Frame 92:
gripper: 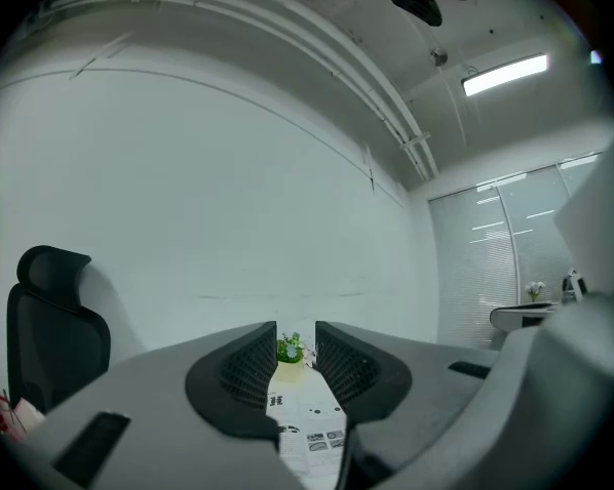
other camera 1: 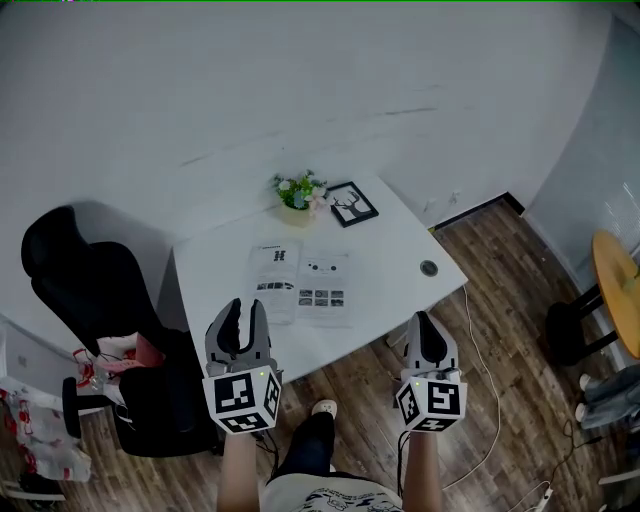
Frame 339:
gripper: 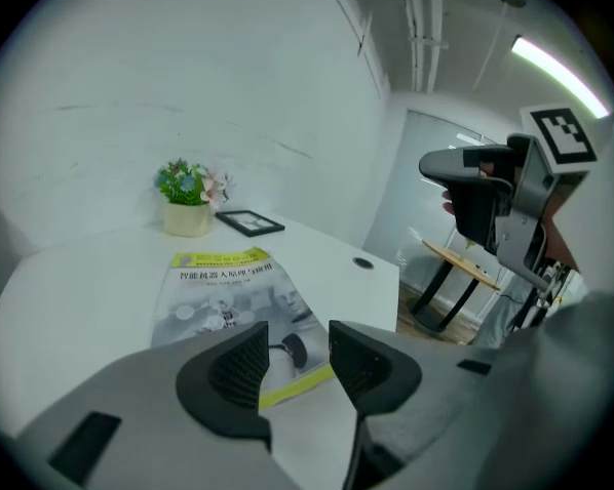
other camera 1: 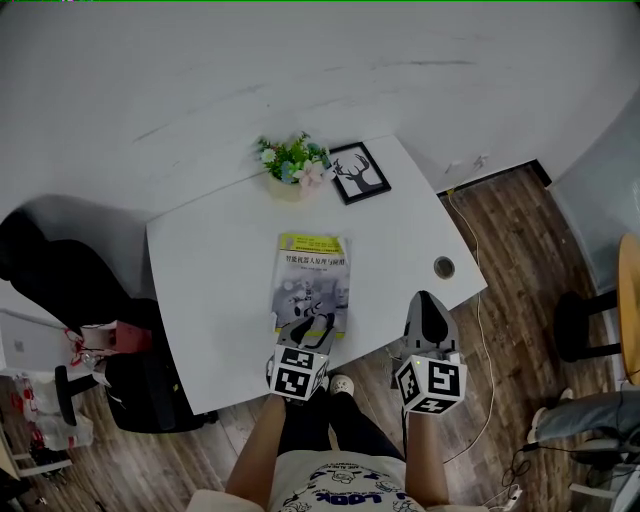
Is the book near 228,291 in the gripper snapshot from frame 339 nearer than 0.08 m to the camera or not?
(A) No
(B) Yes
A
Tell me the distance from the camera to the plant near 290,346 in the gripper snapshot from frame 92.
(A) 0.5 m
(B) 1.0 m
A
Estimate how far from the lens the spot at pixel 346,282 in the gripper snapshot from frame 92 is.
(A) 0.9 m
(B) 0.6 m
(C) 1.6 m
A
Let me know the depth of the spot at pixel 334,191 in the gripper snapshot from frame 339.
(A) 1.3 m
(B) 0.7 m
A
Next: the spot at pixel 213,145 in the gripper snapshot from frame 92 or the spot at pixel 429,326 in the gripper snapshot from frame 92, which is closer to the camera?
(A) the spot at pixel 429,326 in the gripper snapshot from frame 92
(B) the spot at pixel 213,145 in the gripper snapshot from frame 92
B
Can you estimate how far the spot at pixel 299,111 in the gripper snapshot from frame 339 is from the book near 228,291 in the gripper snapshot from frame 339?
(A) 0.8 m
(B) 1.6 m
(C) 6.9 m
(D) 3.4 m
A
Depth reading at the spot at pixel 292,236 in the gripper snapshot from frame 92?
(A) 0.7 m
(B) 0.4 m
A
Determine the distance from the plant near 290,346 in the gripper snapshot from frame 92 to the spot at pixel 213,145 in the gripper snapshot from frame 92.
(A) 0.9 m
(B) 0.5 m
A
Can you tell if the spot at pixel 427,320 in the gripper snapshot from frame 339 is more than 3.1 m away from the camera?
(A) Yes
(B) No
B
